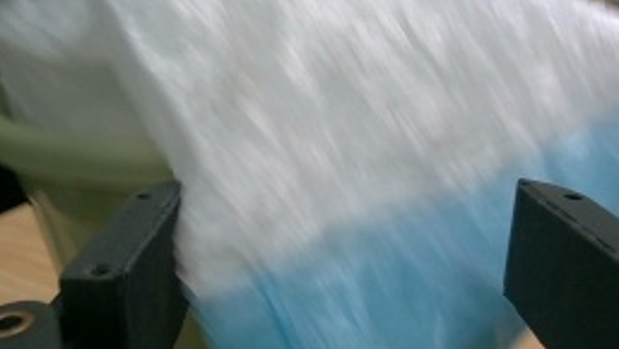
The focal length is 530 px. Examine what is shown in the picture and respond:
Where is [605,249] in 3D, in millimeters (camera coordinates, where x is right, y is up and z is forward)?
(43, -11, 75)

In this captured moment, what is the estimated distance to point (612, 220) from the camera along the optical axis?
8.4cm

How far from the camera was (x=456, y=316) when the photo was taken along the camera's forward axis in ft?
0.458

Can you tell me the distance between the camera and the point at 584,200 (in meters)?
0.092

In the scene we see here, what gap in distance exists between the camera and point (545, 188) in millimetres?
99

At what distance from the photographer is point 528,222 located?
0.319 feet

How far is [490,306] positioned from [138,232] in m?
0.101

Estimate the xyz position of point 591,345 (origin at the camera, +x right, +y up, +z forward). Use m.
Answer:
(0.042, -0.025, 0.077)

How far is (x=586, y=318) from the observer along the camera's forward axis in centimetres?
7.9

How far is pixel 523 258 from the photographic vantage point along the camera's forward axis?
0.329 feet

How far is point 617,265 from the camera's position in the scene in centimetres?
7.2

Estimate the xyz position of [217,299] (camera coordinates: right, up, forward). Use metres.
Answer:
(-0.021, -0.029, 0.118)

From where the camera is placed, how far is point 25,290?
408 millimetres
